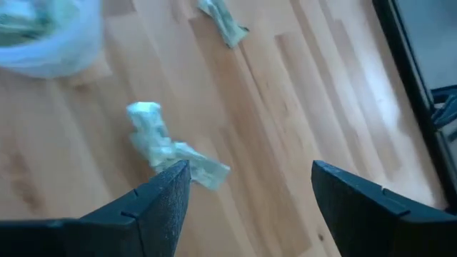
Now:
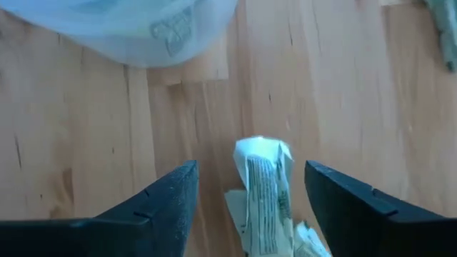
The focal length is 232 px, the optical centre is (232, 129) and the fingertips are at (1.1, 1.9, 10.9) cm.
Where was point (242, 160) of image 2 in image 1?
[132, 115]
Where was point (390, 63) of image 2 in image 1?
[200, 50]
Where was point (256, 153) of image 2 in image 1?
[139, 110]
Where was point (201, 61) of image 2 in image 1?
[91, 68]
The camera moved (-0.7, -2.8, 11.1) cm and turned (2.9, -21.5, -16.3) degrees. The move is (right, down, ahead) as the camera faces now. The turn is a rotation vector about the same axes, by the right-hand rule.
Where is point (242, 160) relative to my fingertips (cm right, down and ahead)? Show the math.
Match in image 1: (132, 115)
Lens distortion: small
Without the rotation = (132, 115) rotated by (-2.9, 21.5, 16.3) degrees = (229, 114)
Disparity in y = 114 - 160 = -46 px
Pixels from centre = 114 - 129 = -15 px
Depth = (focal length * move down - pixels from centre * move ahead) / disparity = (232 * (-2.8) - (-15) * 11.1) / (-46) = (-649.6 - (-166.5)) / (-46) = -483.1 / (-46) = 10.5 cm
Right of the camera = (x - centre x) * depth / focal length = (242 - 232) * 10.5 / 232 = 0.5 cm
Down from the camera = (y - centre y) * depth / focal length = (160 - 129) * 10.5 / 232 = 1.4 cm
From the fingertips = (right, down, depth) - fingertips = (0.5, 1.4, 10.5) - (1.1, 1.9, 10.9) = (-0.6, -0.5, -0.4) cm
Between the fingers? yes
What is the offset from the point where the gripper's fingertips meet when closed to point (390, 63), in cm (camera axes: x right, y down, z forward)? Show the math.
Match in image 1: (200, 50)
Lens distortion: small
Without the rotation = (200, 50) rotated by (-2.9, 21.5, 16.3) degrees = (310, 67)
Disparity in x = 310 - 390 = -80 px
Pixels from centre = 310 - 232 = 78 px
Depth = (focal length * move right - pixels from centre * move ahead) / disparity = (232 * (-0.7) - 78 * 11.1) / (-80) = (-162.4 - 865.8) / (-80) = -1028.2 / (-80) = 12.9 cm
Right of the camera = (x - centre x) * depth / focal length = (390 - 232) * 12.9 / 232 = 8.8 cm
Down from the camera = (y - centre y) * depth / focal length = (63 - 129) * 12.9 / 232 = -3.7 cm
From the fingertips = (right, down, depth) - fingertips = (8.8, -3.7, 12.9) - (1.1, 1.9, 10.9) = (7.7, -5.6, 2.0) cm
Between the fingers? no
